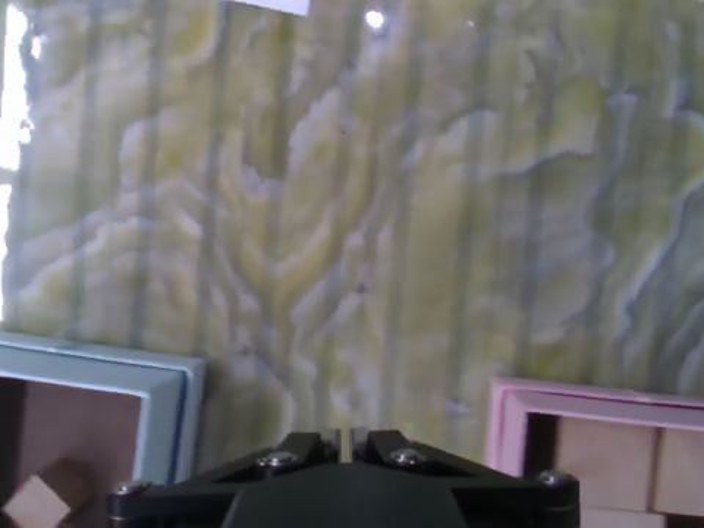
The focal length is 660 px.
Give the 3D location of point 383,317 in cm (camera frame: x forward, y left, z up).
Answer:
(41.0, -2.0, -3.3)

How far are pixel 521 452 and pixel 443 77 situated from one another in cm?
22.2

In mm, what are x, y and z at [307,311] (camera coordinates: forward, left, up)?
(413, 28, -30)

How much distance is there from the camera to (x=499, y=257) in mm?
405

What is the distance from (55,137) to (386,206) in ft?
0.698

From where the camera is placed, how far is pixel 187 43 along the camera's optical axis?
1.352 ft

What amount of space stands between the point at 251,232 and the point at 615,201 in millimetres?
223

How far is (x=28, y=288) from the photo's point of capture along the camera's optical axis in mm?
423

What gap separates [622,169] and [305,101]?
0.197m

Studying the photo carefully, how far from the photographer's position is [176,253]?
41.6cm

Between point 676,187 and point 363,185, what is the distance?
188 millimetres

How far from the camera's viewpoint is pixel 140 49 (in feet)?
1.358

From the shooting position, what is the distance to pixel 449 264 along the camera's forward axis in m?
0.407

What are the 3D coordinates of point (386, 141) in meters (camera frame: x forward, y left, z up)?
(0.406, -0.021, 0.075)

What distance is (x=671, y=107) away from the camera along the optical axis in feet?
1.299

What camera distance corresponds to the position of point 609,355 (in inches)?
15.84

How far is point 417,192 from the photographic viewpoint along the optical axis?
406 millimetres

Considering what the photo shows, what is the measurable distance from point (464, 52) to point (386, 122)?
0.207 feet
